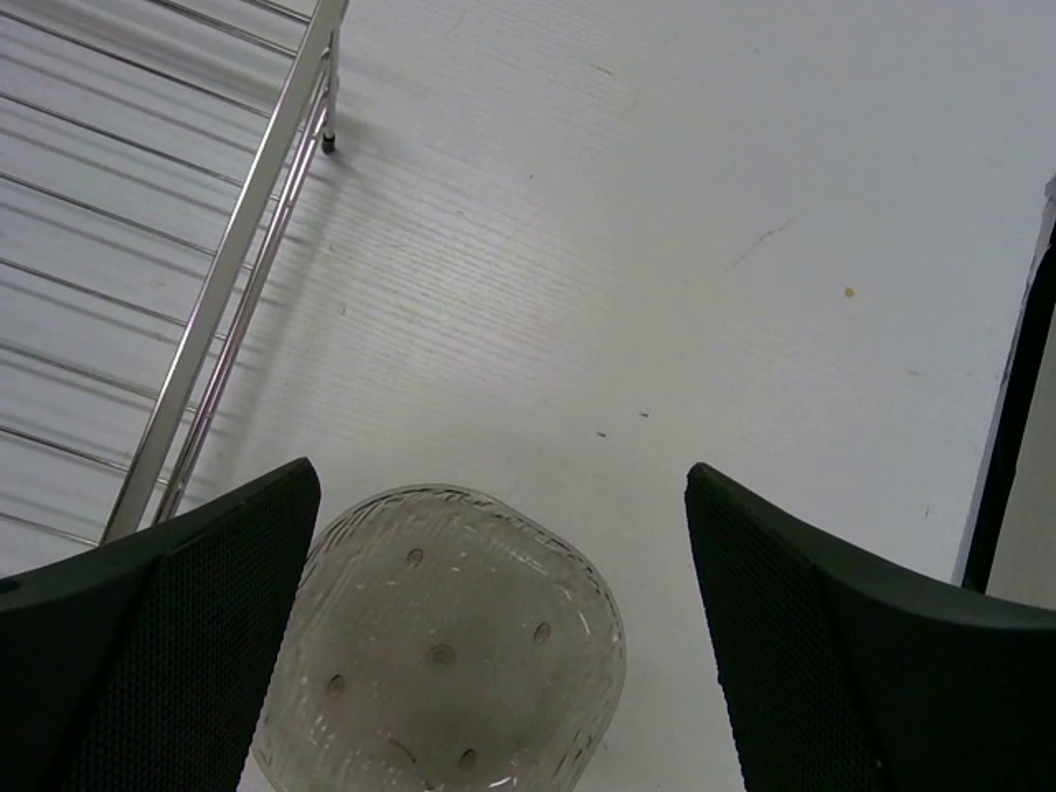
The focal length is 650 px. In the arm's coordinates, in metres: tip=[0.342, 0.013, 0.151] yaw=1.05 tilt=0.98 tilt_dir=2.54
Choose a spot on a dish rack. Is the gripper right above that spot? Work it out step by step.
Dish rack: pixel (162, 122)
Spot straight below the gripper: (472, 470)
Offset right in the picture ≈ -0.138 m
Offset up in the picture ≈ 0.149 m
Picture right, in the arm's axes = (cos(yaw), sin(yaw)) = (cos(1.05), sin(1.05)) = (0.498, 0.867)
Picture up, in the arm's axes = (-sin(yaw), cos(yaw)) = (-0.867, 0.498)
Move = offset right * picture right + offset up * picture up = -0.138 * (0.498, 0.867) + 0.149 * (-0.867, 0.498) = (-0.198, -0.045) m
Goal = tip + move = (0.342, 0.013) + (-0.198, -0.045) = (0.144, -0.032) m
Distance to move = sqrt((-0.198)^2 + (-0.045)^2) = 0.203 m
Lined up (within 0.02 m)? 0.203 >= 0.02, so no
